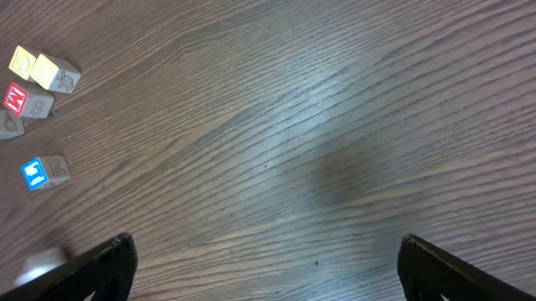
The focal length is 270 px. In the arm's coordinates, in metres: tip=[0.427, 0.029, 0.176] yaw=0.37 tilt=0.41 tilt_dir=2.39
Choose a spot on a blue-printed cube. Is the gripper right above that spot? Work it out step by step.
Blue-printed cube: at (45, 171)
Where the gripper would land: (301, 173)
Gap right in the image ~ -0.287 m
Gap up in the image ~ -0.005 m
Image right, in the arm's axes = (cos(yaw), sin(yaw)) = (cos(0.37), sin(0.37)) = (0.932, 0.362)
Image up, in the arm's axes = (-sin(yaw), cos(yaw)) = (-0.362, 0.932)
Move = gap right * image right + gap up * image up = -0.287 * (0.932, 0.362) + (-0.005) * (-0.362, 0.932) = (-0.266, -0.109) m
Target = tip + move = (0.427, 0.029) + (-0.266, -0.109) = (0.161, -0.080) m
Length of the move = sqrt((-0.266)**2 + (-0.109)**2) = 0.287 m
Lined up (within 0.02 m)? 0.287 >= 0.02, so no
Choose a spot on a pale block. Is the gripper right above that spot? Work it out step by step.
Pale block: at (25, 55)
Where the gripper would land: (301, 173)
Gap right in the image ~ -0.308 m
Gap up in the image ~ 0.127 m
Image right, in the arm's axes = (cos(yaw), sin(yaw)) = (cos(0.37), sin(0.37)) = (0.932, 0.362)
Image up, in the arm's axes = (-sin(yaw), cos(yaw)) = (-0.362, 0.932)
Move = gap right * image right + gap up * image up = -0.308 * (0.932, 0.362) + 0.127 * (-0.362, 0.932) = (-0.333, 0.007) m
Target = tip + move = (0.427, 0.029) + (-0.333, 0.007) = (0.094, 0.036) m
Length of the move = sqrt((-0.333)**2 + 0.007**2) = 0.333 m
Lined up (within 0.02 m)? 0.333 >= 0.02, so no
